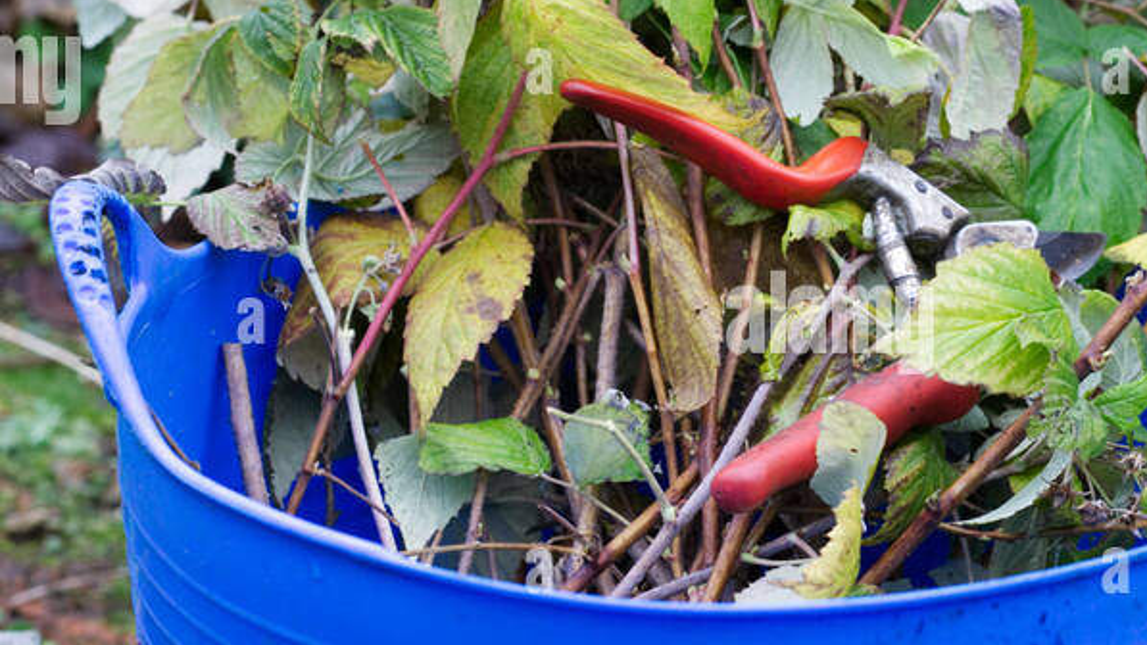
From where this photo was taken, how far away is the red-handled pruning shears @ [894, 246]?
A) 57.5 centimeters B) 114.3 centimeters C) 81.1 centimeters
B
